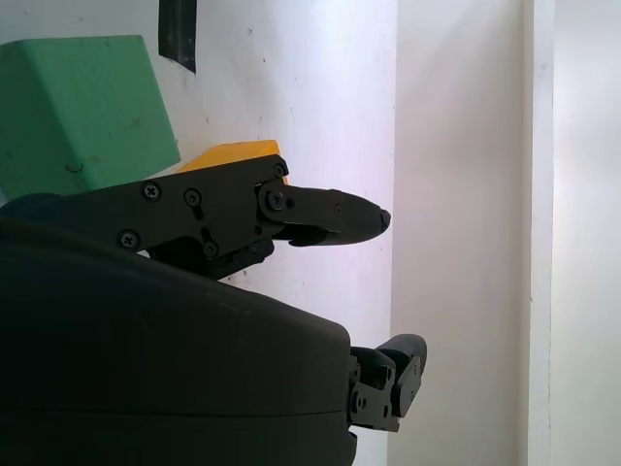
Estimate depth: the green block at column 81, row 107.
Relative to the camera, the green block at column 81, row 107 sits at a depth of 11.9 centimeters.

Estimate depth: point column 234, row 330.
Relative to the camera, point column 234, row 330 sits at a depth of 6.8 centimeters.

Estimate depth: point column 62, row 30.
Relative to the camera, point column 62, row 30 sits at a depth of 15.5 centimeters.

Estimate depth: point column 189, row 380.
Relative to the camera, point column 189, row 380 sits at a depth of 6.1 centimeters.

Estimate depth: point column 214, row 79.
Relative to the camera, point column 214, row 79 sits at a depth of 24.5 centimeters.

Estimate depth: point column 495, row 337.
Relative to the camera, point column 495, row 337 sits at a depth of 80.6 centimeters.

